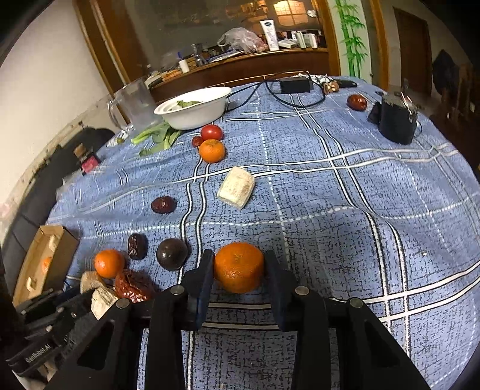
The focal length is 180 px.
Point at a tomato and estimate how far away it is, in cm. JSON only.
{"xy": [212, 132], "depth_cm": 24.9}
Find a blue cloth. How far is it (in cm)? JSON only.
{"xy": [345, 210], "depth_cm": 11.9}
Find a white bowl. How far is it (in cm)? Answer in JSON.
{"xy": [194, 115], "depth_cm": 28.1}
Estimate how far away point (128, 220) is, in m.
0.20
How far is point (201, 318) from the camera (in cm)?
7.0
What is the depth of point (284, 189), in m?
0.16
